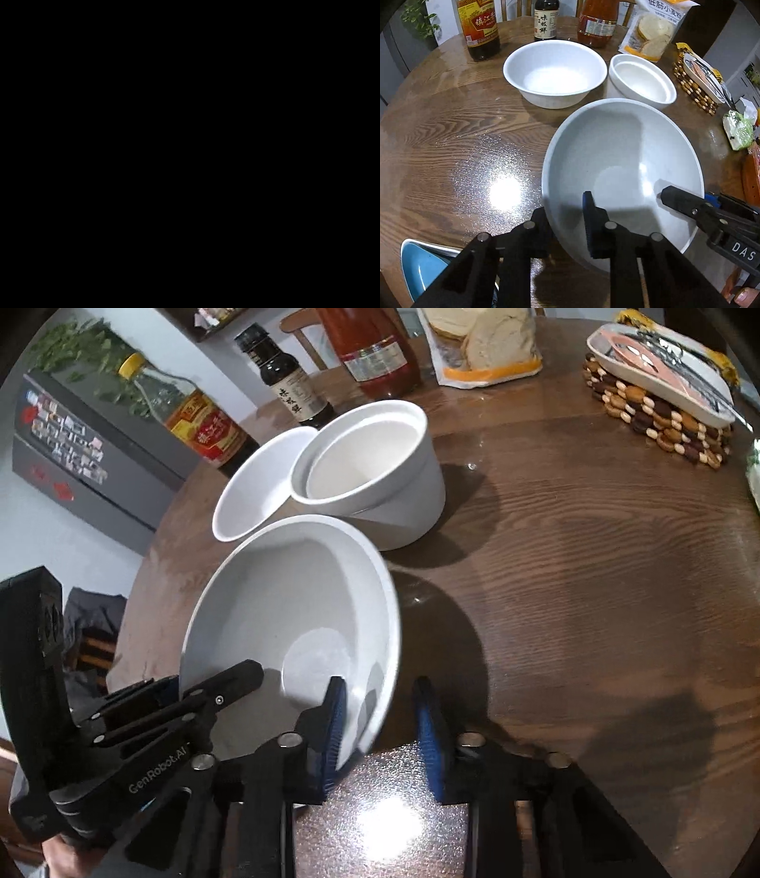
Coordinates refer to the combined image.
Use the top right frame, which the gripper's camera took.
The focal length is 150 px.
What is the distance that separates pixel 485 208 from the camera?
127 millimetres

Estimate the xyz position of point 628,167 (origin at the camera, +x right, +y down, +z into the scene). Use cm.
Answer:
(6.0, 1.3, 14.9)

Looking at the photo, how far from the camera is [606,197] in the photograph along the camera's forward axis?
137mm

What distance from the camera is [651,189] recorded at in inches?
5.48

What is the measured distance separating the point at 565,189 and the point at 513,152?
0.074 m

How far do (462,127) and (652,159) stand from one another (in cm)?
22.7

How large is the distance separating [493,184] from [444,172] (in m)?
0.070

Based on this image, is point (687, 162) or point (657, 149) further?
point (657, 149)

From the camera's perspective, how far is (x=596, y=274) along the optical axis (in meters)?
0.112

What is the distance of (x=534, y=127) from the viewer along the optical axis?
16.7 centimetres

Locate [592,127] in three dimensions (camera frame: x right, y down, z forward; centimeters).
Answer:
(1.9, -2.2, 12.6)

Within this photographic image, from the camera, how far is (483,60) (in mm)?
213

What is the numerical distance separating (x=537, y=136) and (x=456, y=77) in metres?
0.209

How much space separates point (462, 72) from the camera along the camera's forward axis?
0.199 meters

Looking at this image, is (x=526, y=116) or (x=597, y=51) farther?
(x=597, y=51)

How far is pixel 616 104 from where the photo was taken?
0.120 metres

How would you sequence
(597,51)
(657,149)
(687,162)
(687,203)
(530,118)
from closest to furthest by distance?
(687,203), (687,162), (657,149), (530,118), (597,51)
